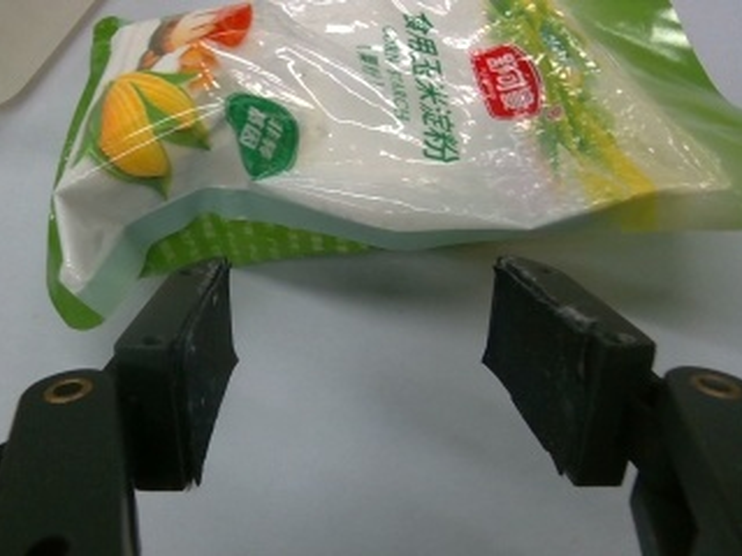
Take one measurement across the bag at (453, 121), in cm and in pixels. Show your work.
True size ≈ 20.9 cm
Endpoints: (56, 178), (713, 85)
Size in the image = √((713 − 56)² + (178 − 85)²) = 664 px
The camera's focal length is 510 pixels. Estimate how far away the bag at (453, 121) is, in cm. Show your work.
Distance from the camera = focal length × true size / size in the image = 510 × 20.9 / 664 = 16.1 cm
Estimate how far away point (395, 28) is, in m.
0.177
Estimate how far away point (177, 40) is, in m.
0.153
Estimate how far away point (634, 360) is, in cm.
6.9
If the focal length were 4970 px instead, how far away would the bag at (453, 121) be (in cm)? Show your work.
Distance from the camera = focal length × true size / size in the image = 4970 × 20.9 / 664 = 156.4 cm
